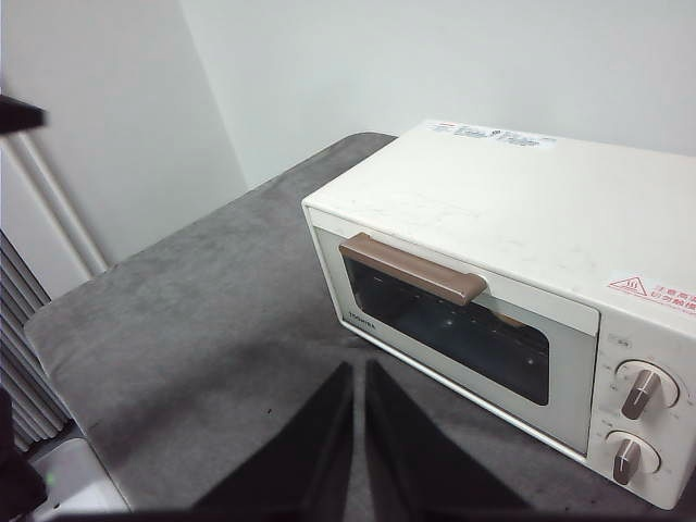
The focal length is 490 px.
what depth is the spot at pixel (557, 178) at
No need to be exact. 424 mm from the camera.
How far off is the spot at pixel (580, 468) from whoever took this picture? No need to be exact. Approximately 427 mm.
The spot at pixel (69, 194) or the spot at pixel (92, 281): which one is nearer the camera? That's the spot at pixel (92, 281).
